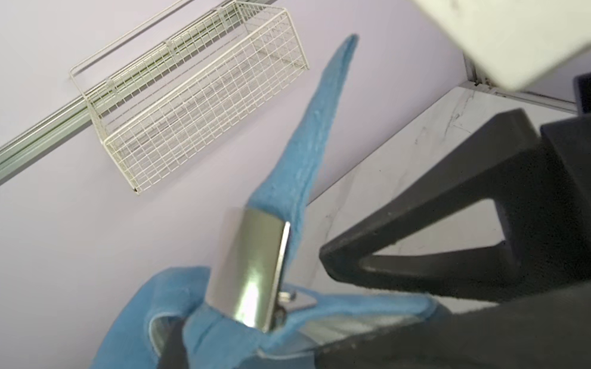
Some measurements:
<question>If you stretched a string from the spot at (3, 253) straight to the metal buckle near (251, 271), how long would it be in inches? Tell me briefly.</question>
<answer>About 24.7 inches apart.</answer>
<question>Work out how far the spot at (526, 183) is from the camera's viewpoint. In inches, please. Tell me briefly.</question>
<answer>5.5 inches or so.</answer>
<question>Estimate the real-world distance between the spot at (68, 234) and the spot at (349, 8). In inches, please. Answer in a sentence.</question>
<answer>It's about 23.4 inches.</answer>
